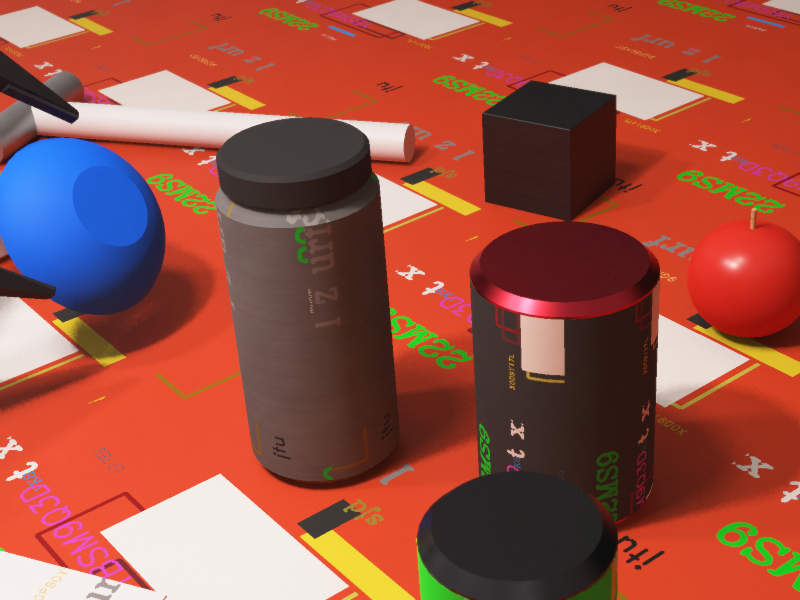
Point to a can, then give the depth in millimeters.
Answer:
(568,358), 508 millimeters

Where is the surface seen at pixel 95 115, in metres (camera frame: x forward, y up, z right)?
(0.933, 0.127, -0.209)

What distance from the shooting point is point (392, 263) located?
766mm

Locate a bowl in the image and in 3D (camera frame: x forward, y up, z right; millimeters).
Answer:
[82, 224], at (655, 36, -153)

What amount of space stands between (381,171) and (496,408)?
364 millimetres

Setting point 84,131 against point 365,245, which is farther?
point 84,131

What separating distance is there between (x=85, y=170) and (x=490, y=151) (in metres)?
0.251

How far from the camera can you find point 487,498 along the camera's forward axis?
36.6 cm

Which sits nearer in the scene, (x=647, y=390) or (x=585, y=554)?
(x=585, y=554)

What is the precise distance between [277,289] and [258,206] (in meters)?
0.035

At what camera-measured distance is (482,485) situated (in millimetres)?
371

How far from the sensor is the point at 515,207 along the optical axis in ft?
2.671

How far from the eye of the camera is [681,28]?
1.071 m

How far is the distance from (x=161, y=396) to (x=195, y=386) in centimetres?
1.7

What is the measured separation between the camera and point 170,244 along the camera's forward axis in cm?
80.5

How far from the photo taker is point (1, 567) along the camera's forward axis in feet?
1.741

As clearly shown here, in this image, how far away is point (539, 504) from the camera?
1.190 feet

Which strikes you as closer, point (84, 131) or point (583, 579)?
point (583, 579)

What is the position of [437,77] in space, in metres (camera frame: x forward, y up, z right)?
(1.013, 0.166, 0.028)
